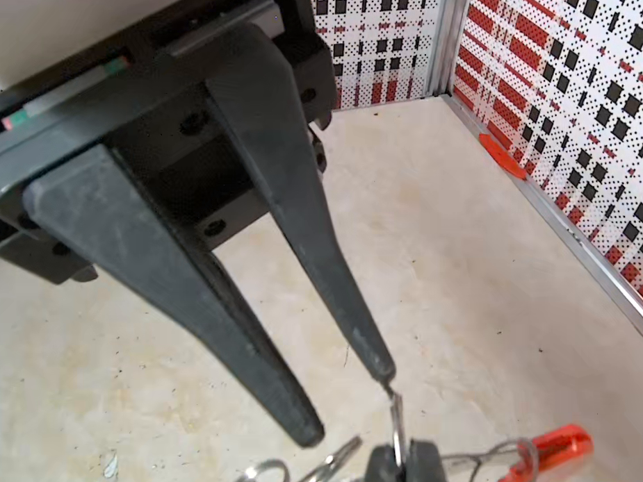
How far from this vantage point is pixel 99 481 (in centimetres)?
42.0

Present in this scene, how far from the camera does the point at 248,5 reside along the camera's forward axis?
0.429 ft

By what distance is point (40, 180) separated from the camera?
0.114 metres

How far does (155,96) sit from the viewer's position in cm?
11.7

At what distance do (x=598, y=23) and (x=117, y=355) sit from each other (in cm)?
64.6

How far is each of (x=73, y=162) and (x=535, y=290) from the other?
53.7 centimetres

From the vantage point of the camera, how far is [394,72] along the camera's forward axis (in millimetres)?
834

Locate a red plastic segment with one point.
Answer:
[542,462]

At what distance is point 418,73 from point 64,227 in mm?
828

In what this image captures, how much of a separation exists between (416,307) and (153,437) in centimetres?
27.7

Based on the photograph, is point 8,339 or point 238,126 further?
point 8,339

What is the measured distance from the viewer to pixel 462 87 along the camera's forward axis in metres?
0.829

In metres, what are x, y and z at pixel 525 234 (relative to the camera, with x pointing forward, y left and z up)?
(0.600, -0.280, 0.008)

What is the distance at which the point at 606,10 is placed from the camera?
512 mm

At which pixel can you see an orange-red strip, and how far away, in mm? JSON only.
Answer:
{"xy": [502, 158], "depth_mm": 717}

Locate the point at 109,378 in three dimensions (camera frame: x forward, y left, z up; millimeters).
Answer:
(476, 188, -117)

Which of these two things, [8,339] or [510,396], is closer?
[510,396]

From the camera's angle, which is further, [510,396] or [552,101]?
[552,101]

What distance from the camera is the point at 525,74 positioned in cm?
66.9
